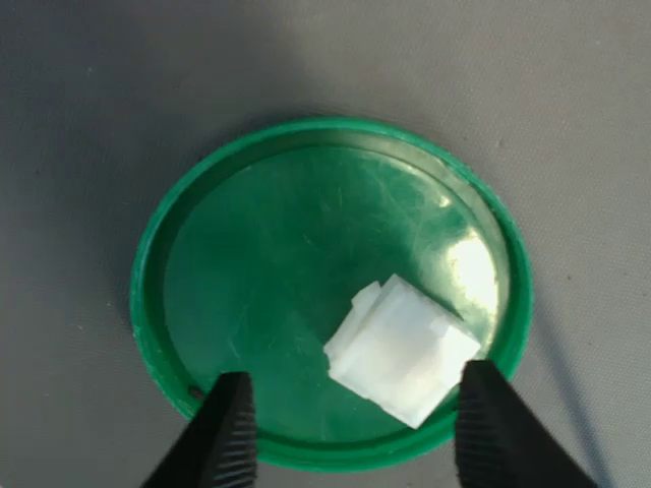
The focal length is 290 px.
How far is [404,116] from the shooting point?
0.123 m

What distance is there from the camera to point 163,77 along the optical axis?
124 mm

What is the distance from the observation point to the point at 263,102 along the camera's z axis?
0.404ft

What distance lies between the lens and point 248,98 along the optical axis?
0.123 m

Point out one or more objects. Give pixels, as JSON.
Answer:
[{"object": "white terminal", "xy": [403, 351]}, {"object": "green lid", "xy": [295, 234]}]

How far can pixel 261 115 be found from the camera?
12.3cm

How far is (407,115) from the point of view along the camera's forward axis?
0.405ft
